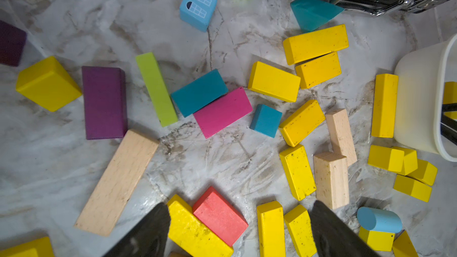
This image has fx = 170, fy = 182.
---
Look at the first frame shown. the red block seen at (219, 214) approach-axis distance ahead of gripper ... 5.6 centimeters.
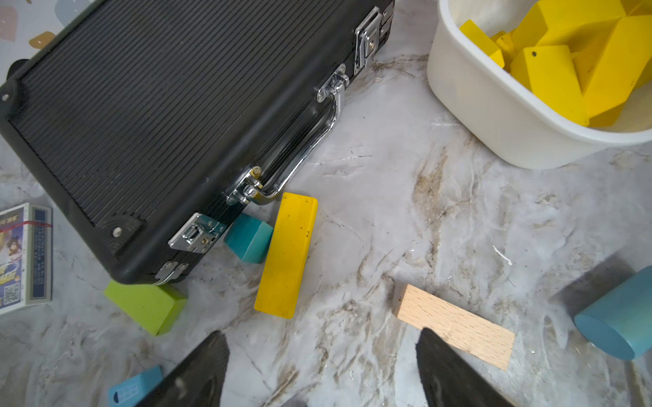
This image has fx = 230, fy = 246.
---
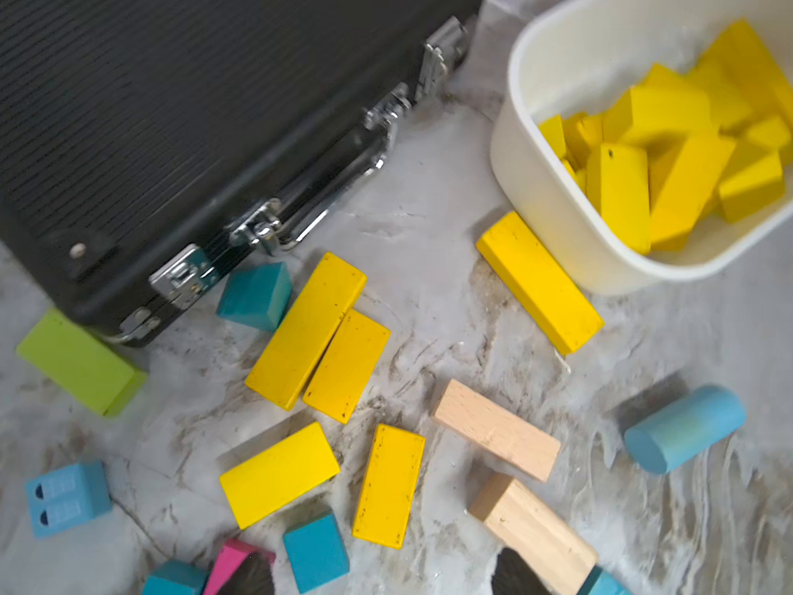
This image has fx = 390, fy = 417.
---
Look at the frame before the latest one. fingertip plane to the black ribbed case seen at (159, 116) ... 11.5 centimeters.
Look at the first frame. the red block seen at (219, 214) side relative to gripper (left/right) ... Left.
